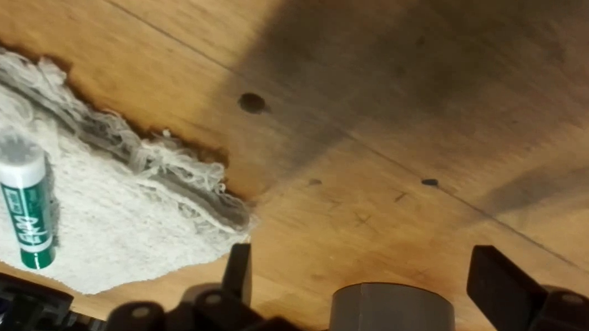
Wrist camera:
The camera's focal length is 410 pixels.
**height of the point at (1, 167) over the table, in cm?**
It's 3.0 cm up.

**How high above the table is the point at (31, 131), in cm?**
Its height is 2.0 cm.

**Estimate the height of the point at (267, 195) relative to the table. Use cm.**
It's 0.0 cm up.

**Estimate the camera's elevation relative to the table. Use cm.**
It's 10.3 cm up.

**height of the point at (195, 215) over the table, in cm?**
Its height is 1.8 cm.

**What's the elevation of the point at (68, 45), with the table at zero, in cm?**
It's 0.0 cm up.

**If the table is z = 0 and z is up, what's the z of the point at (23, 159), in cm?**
It's 2.6 cm up.

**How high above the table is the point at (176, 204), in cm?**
It's 1.8 cm up.

